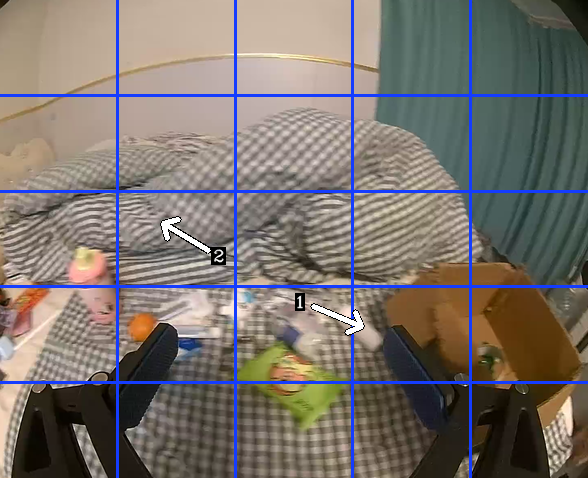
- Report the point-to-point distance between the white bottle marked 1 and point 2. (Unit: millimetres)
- approx 408 mm
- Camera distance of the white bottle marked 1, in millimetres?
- Close to 408 mm.
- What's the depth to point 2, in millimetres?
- Around 426 mm.
